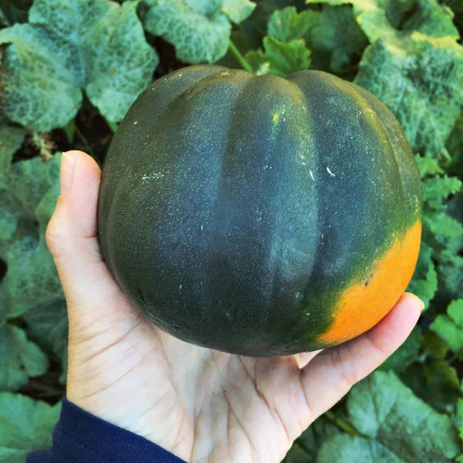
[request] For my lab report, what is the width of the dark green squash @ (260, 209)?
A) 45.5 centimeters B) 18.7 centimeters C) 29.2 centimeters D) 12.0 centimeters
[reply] D
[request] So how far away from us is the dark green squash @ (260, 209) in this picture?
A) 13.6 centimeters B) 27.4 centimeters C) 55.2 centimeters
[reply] B
